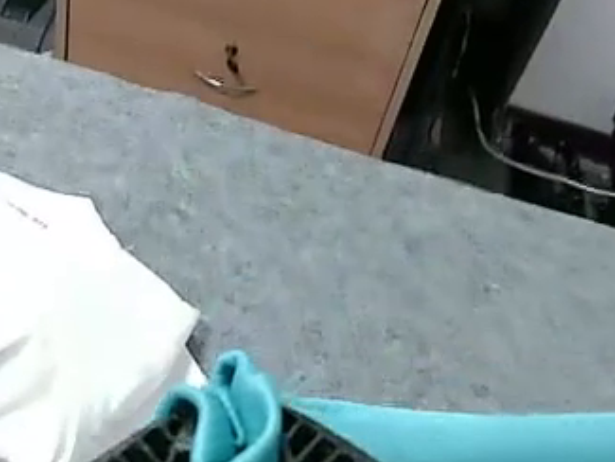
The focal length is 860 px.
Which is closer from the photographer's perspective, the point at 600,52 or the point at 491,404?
the point at 491,404

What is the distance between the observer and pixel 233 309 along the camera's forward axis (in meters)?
0.42

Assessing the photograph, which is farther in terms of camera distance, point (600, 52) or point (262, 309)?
point (600, 52)

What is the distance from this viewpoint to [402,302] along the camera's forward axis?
446 millimetres

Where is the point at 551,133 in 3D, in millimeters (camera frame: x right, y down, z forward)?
(432, -172, 1561)

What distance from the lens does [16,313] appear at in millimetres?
387

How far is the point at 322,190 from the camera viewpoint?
19.56 inches

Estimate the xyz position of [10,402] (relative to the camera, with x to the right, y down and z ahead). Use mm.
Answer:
(-125, 72, 356)

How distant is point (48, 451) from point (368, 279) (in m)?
0.19

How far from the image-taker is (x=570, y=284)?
18.72 inches

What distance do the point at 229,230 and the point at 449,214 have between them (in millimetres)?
129

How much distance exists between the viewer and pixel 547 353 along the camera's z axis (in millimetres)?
438

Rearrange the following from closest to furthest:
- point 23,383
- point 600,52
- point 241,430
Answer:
point 241,430, point 23,383, point 600,52

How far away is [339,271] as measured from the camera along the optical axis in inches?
17.90

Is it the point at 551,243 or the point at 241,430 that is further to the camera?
the point at 551,243

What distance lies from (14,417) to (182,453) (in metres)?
0.26

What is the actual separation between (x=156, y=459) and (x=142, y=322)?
0.29 metres

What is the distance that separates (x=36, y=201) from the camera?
43.9 centimetres

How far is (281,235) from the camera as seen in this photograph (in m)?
0.47

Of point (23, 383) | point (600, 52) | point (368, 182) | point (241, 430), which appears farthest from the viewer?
point (600, 52)

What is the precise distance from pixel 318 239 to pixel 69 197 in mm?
135

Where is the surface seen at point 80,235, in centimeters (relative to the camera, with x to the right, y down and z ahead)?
(-11.4, 0.2, 42.9)

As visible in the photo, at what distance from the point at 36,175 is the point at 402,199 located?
0.677ft
